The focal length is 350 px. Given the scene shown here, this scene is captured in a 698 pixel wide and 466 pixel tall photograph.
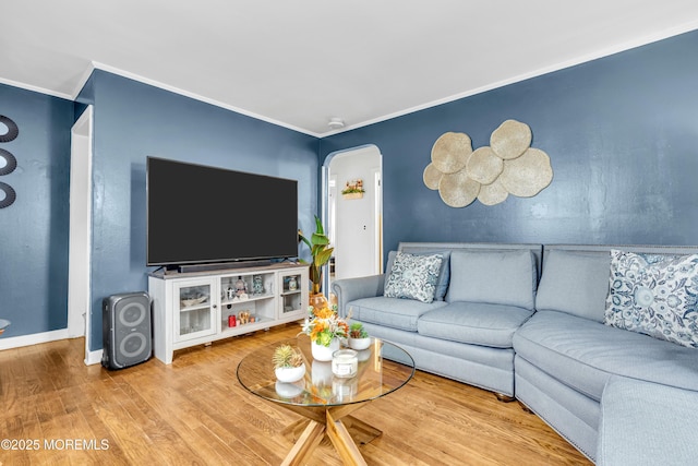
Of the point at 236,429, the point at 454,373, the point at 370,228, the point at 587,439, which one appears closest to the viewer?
the point at 587,439

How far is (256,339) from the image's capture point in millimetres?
3492

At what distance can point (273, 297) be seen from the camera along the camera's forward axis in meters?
3.75

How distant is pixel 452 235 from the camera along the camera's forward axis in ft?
11.5

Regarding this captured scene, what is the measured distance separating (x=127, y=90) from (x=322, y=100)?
1770mm

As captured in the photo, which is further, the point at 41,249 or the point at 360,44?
the point at 41,249

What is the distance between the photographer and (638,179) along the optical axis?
2514 mm

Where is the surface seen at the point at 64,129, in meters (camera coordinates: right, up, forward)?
(-2.79, 1.02, 3.40)

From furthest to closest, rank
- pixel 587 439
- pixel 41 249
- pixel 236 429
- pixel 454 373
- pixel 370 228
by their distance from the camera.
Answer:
pixel 370 228 → pixel 41 249 → pixel 454 373 → pixel 236 429 → pixel 587 439

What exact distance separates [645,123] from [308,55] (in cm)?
254

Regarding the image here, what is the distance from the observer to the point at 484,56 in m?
2.72

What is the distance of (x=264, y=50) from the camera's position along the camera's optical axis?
2.63m

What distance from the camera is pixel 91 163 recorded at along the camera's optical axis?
2846 mm

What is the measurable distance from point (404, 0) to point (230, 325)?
3074mm

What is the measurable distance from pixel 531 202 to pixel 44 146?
451 cm

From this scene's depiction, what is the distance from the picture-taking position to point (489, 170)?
3.22 m

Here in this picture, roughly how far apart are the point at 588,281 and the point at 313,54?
2558mm

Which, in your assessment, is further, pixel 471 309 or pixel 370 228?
pixel 370 228

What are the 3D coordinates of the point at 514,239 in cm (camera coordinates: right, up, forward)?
(148, -6, 310)

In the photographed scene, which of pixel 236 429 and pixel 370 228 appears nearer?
pixel 236 429

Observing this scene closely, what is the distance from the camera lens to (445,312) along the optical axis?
2.51 metres

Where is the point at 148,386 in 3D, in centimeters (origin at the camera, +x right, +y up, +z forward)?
(-139, -107, 240)

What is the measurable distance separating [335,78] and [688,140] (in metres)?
2.64
